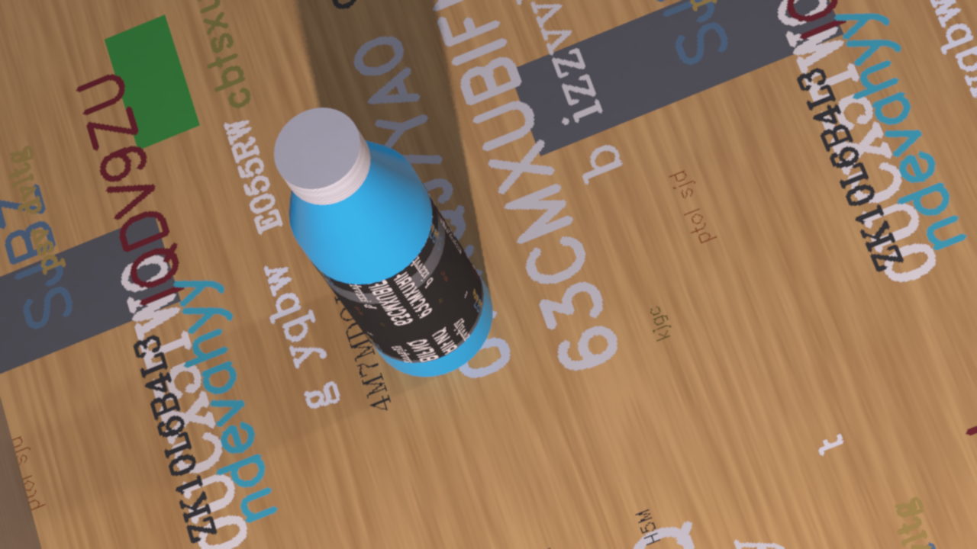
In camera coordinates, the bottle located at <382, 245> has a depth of 111 cm.
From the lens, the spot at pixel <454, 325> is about 118 cm away.
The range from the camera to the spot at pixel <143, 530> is 121 cm.
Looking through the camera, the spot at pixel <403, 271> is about 113 cm away.
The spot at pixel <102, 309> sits 125 cm from the camera.
